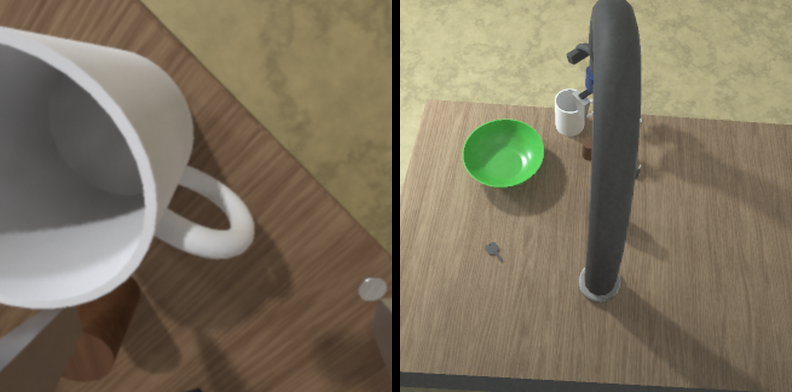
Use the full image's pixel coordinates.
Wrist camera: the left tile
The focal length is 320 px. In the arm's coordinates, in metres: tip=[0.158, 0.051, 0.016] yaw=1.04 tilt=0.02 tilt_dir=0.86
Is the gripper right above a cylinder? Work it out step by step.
Cylinder: pixel (103, 332)
Where the gripper would land: (227, 220)
Error right in the picture ≈ -0.063 m
Error up in the picture ≈ -0.039 m
Picture right, in the arm's axes = (cos(yaw), sin(yaw)) = (cos(1.04), sin(1.04)) = (0.506, 0.862)
Picture up, in the arm's axes = (-sin(yaw), cos(yaw)) = (-0.862, 0.506)
Move = error right · picture right + error up · picture up = -0.063 · (0.506, 0.862) + (-0.039) · (-0.862, 0.506) = (0.002, -0.074) m
New position = tip + move = (0.158, 0.051) + (0.002, -0.074) = (0.160, -0.023) m
Length of the move = √(0.002² + (-0.074)²) = 0.074 m
Lined up (within 0.02 m)? 0.074 ≥ 0.02, so no
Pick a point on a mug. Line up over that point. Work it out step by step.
Mug: pixel (35, 163)
Where the gripper would land: (227, 220)
Error right in the picture ≈ -0.087 m
Error up in the picture ≈ 0.042 m
Picture right, in the arm's axes = (cos(yaw), sin(yaw)) = (cos(1.04), sin(1.04)) = (0.506, 0.862)
Picture up, in the arm's axes = (-sin(yaw), cos(yaw)) = (-0.862, 0.506)
Move = error right · picture right + error up · picture up = -0.087 · (0.506, 0.862) + 0.042 · (-0.862, 0.506) = (-0.080, -0.054) m
New position = tip + move = (0.158, 0.051) + (-0.080, -0.054) = (0.078, -0.003) m
Length of the move = √((-0.080)² + (-0.054)²) = 0.097 m
Lined up to begin with (within 0.02 m)? 0.097 ≥ 0.02, so no
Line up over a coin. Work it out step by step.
Coin: pixel (371, 288)
Where the gripper would land: (227, 220)
Error right in the picture ≈ 0.095 m
Error up in the picture ≈ -0.051 m
Picture right, in the arm's axes = (cos(yaw), sin(yaw)) = (cos(1.04), sin(1.04)) = (0.506, 0.862)
Picture up, in the arm's axes = (-sin(yaw), cos(yaw)) = (-0.862, 0.506)
Move = error right · picture right + error up · picture up = 0.095 · (0.506, 0.862) + (-0.051) · (-0.862, 0.506) = (0.092, 0.056) m
New position = tip + move = (0.158, 0.051) + (0.092, 0.056) = (0.250, 0.107) m
Length of the move = √(0.092² + 0.056²) = 0.108 m
Lined up to begin with (within 0.02 m)? 0.108 ≥ 0.02, so no
